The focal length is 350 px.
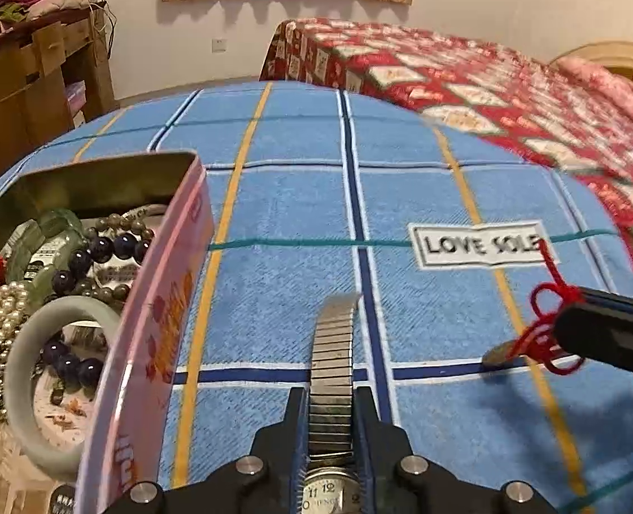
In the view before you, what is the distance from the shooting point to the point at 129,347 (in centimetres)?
9.5

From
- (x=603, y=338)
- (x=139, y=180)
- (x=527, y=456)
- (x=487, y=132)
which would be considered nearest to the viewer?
(x=603, y=338)

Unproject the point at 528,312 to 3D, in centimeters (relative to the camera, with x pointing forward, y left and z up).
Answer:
(16.1, -11.4, -2.7)

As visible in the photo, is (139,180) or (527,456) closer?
(527,456)

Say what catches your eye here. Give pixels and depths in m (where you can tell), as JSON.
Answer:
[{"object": "open pink tin", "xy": [143, 372], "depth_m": 0.101}, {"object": "brass coin charm", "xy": [502, 353], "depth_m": 0.131}, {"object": "pale jade bangle", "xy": [25, 372]}]

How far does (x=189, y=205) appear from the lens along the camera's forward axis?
0.150m

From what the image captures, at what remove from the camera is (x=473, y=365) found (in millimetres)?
141

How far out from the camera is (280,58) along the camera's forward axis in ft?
3.786

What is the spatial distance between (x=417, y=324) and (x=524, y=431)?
0.236ft

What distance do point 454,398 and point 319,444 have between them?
6.3cm

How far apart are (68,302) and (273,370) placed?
0.095 meters

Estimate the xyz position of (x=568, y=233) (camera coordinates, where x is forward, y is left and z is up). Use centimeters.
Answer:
(19.3, -17.1, 2.3)

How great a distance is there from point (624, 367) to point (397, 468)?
0.269 ft

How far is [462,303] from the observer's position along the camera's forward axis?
166mm

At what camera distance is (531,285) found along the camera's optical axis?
0.173 m

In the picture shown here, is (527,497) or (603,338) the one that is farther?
(603,338)

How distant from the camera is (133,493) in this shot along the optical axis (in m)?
0.056

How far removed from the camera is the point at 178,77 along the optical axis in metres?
1.851
